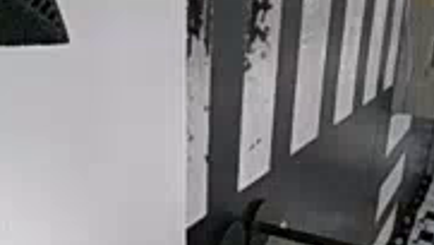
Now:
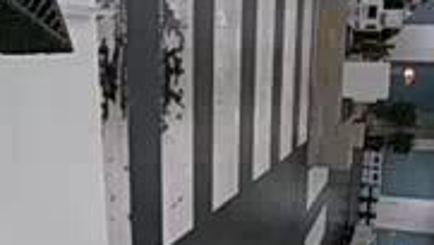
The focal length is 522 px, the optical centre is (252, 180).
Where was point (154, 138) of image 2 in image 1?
[237, 77]
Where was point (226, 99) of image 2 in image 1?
[313, 38]
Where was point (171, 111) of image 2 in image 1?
[255, 49]
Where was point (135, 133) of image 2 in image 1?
[217, 72]
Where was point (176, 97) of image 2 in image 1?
[261, 34]
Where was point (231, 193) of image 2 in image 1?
[310, 137]
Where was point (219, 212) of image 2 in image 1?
[296, 156]
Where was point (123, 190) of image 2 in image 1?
[202, 131]
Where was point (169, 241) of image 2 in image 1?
[244, 183]
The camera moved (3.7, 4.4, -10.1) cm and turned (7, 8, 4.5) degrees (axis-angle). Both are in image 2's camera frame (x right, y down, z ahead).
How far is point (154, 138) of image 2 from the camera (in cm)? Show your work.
In image 1: (237, 77)
Lens distortion: small
With the camera's turn undone = (237, 77) rotated by (-7, -8, -4.5) degrees = (159, 145)
Parallax in y = 145 - 138 = 7 px, too small to triangulate
Depth ≈ 252.4 cm
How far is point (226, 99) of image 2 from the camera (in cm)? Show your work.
In image 1: (313, 38)
Lens distortion: small
With the camera's turn undone = (313, 38) rotated by (-7, -8, -4.5) degrees = (231, 104)
Parallax in x = 231 - 226 = 5 px, too small to triangulate
Depth ≈ 350.2 cm
